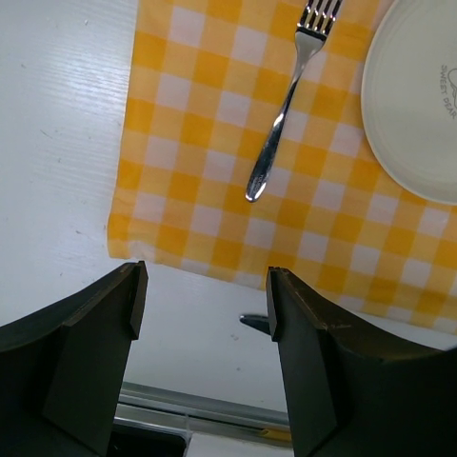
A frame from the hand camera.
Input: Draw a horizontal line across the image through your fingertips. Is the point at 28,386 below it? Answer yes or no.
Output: Yes
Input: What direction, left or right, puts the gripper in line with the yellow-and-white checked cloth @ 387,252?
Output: Right
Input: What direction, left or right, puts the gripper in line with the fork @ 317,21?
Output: Right
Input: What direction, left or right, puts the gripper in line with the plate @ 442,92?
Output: Right
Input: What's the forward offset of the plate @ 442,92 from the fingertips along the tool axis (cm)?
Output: ~21.0 cm
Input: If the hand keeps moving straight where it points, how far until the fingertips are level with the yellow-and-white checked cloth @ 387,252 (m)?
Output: ~0.128 m
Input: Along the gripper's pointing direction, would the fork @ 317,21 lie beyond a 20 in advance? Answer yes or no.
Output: No
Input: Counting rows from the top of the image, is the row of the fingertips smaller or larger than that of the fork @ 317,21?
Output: Larger
